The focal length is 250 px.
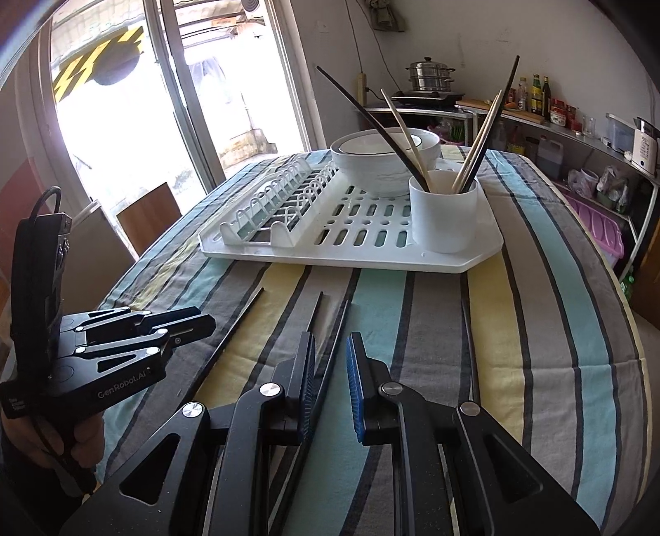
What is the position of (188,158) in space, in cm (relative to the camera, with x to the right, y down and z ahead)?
(-69.3, -59.1, 102.8)

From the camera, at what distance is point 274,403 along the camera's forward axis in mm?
73

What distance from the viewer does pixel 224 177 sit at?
1.139 meters

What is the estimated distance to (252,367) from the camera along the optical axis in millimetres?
189

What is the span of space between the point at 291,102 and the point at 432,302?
1490 mm

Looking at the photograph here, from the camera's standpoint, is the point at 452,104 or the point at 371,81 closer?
the point at 452,104

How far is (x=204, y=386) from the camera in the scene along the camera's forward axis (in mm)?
181

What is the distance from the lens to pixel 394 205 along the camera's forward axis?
31.6cm

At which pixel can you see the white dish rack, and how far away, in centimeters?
(322, 256), 25.9 centimeters

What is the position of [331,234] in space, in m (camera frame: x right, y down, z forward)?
(0.003, -0.049, 0.291)

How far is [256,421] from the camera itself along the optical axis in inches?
2.43

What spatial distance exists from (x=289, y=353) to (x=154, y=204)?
3.663 feet

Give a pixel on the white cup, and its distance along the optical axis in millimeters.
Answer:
(444, 212), 196 millimeters

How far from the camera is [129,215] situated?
0.861 metres

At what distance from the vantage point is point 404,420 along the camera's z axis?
0.062m

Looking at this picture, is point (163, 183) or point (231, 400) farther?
point (163, 183)

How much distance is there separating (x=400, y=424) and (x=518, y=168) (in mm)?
531

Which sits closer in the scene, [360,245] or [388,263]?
[388,263]

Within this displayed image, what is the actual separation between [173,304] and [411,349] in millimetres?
268
